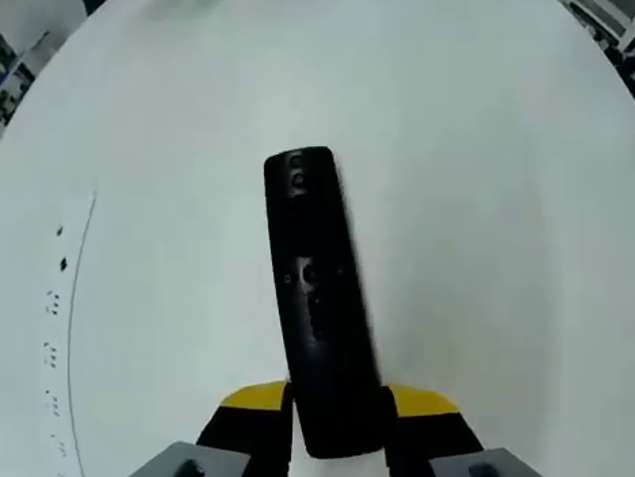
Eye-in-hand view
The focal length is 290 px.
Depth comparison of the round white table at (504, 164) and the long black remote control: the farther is the round white table.
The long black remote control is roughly 3.5 cm across.
